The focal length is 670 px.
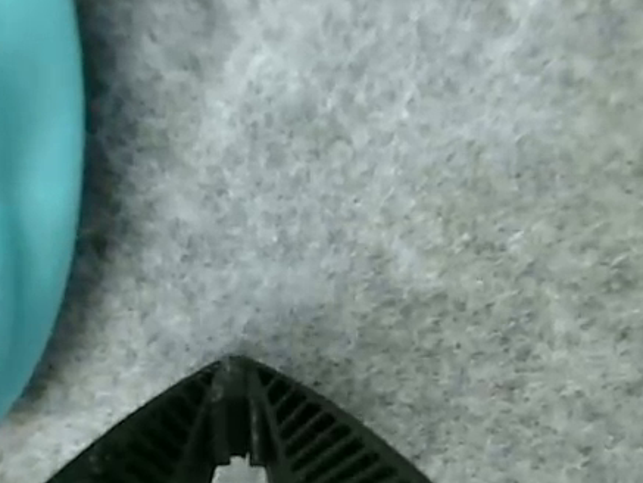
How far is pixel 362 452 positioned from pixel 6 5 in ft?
0.234

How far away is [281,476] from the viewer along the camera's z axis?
0.093m

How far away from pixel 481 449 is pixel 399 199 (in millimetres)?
53

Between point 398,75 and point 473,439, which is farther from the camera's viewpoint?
point 473,439

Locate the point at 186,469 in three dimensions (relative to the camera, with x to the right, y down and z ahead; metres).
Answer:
(-0.019, 0.032, 0.093)

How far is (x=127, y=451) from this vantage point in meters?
0.092

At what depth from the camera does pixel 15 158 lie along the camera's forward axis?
77mm

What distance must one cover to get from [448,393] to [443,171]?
0.042m

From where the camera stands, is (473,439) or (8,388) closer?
(8,388)

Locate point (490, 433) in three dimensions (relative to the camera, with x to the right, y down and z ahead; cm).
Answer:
(3.2, 3.7, 12.9)

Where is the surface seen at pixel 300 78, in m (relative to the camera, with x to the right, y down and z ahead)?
(-0.003, -0.025, 0.103)

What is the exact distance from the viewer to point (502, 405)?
127mm

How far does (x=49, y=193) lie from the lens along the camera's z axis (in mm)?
84

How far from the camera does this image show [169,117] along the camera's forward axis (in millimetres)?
103

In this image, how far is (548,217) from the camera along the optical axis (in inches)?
4.59

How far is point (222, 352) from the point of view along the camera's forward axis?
0.117 metres

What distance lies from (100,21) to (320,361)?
0.066 metres

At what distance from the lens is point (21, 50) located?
73mm

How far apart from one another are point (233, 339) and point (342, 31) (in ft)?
0.177
